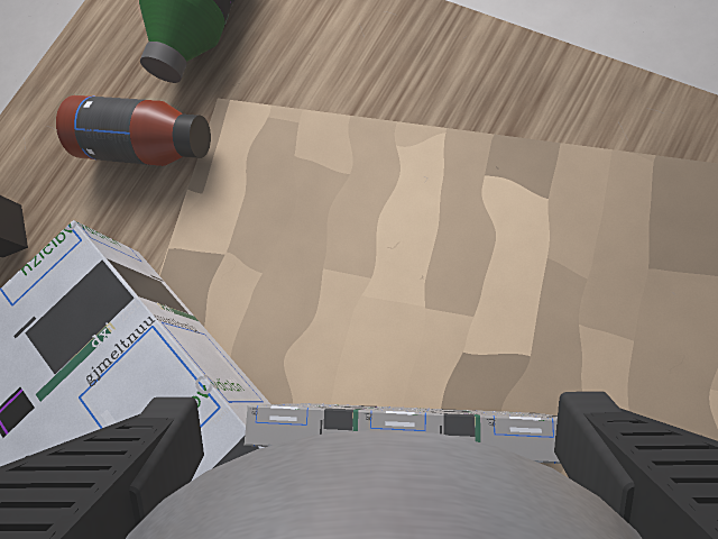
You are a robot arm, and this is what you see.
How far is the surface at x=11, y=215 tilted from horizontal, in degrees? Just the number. 90
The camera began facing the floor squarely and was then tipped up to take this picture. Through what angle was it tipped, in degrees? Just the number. 17
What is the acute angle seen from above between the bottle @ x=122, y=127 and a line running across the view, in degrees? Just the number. 10
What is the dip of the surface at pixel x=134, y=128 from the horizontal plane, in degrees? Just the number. 22
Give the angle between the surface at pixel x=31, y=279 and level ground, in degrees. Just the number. 0
